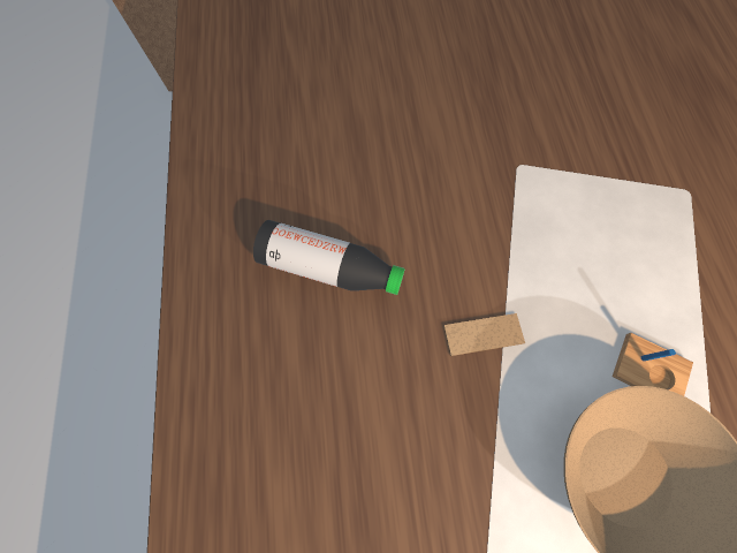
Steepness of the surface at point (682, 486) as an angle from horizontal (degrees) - 45 deg
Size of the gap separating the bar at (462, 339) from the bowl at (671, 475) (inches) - 3.3 in
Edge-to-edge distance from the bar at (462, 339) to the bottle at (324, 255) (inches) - 2.4 in
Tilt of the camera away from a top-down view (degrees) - 19 deg
